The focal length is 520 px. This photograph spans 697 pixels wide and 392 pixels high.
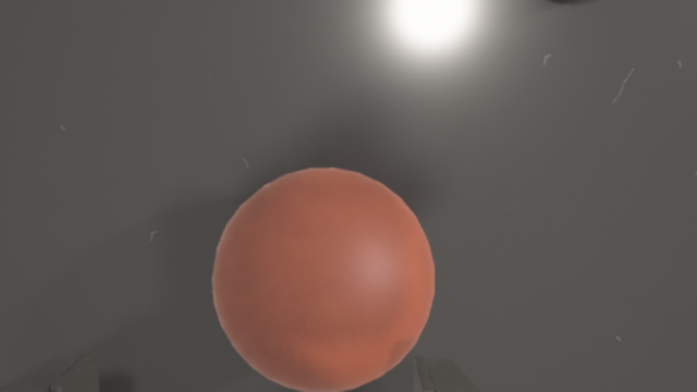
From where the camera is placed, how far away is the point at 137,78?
0.186 meters

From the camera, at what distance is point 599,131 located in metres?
0.181

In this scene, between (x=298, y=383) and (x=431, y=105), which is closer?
(x=298, y=383)

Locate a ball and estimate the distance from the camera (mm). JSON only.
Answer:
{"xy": [323, 280], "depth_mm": 128}

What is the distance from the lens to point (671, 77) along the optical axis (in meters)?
0.177

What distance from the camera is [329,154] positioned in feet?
0.615

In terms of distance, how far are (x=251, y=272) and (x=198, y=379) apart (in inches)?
3.80

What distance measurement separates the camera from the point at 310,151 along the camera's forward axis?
188mm

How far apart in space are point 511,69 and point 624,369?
0.120 metres

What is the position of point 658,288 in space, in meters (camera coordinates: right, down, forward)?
(0.113, 0.033, 0.191)

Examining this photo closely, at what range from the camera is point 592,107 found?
0.180 metres

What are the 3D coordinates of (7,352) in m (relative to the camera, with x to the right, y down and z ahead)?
(-0.136, 0.062, 0.208)

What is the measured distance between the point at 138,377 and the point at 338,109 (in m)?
0.131

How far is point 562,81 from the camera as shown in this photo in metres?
0.179

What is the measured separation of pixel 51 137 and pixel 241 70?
0.245 ft

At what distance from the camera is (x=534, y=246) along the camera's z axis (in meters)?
0.190

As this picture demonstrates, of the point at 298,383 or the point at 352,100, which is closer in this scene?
the point at 298,383
